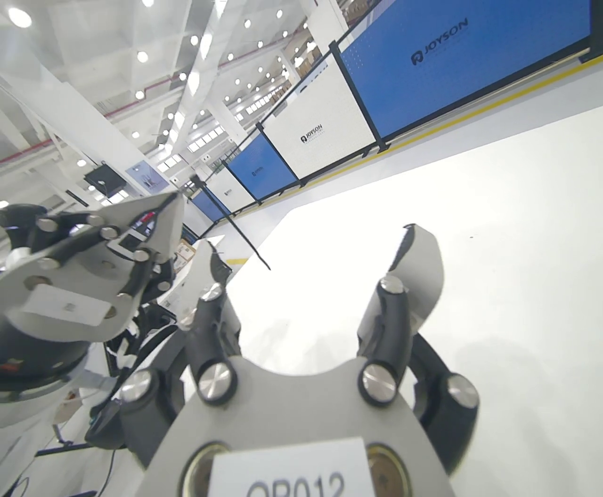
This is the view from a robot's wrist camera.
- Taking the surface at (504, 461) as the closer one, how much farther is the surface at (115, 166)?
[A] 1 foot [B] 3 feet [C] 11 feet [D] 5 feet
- [C]
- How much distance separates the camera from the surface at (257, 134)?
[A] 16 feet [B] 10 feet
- [B]
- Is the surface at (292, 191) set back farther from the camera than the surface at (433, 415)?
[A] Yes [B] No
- [A]
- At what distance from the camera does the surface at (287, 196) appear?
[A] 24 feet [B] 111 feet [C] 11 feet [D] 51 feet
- [C]
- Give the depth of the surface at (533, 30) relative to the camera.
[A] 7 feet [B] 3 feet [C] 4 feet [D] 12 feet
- [C]
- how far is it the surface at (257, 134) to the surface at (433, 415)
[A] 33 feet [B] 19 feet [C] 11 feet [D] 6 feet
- [C]
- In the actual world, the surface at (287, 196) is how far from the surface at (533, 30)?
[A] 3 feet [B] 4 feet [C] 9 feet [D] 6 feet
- [C]
